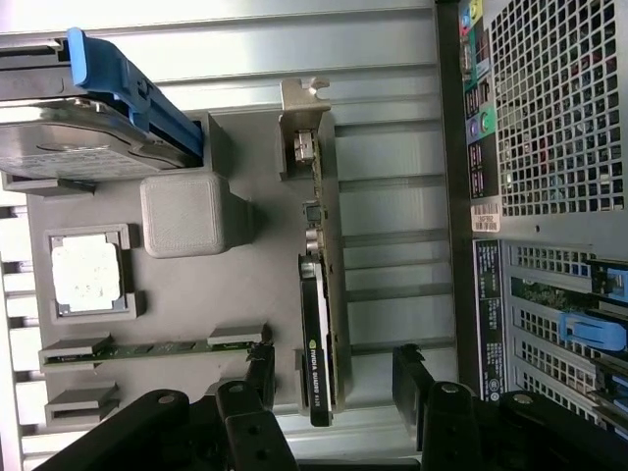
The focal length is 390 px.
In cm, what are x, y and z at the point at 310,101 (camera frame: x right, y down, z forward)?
(-0.1, -5.4, 15.0)

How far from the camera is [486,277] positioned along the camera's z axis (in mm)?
263

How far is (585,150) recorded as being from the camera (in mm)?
153

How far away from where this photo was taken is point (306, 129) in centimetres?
18.7

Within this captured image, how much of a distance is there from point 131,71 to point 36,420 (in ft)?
0.926

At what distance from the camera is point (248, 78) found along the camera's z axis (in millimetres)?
273

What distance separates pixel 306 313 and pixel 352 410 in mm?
128

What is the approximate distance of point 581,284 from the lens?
16.6 cm

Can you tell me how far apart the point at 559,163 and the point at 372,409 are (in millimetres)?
206

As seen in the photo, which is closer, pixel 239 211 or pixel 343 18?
pixel 239 211

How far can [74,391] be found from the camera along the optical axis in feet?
0.879

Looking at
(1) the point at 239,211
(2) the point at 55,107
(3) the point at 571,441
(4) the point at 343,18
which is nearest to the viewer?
(3) the point at 571,441

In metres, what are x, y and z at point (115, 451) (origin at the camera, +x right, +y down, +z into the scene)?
(-0.040, 0.043, 0.078)

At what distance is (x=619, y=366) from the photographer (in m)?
0.144

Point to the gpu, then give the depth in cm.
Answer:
[320,314], 19.8 cm

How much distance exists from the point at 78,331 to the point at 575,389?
0.309 meters

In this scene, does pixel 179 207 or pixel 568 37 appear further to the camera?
pixel 568 37

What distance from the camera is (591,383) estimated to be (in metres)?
0.186
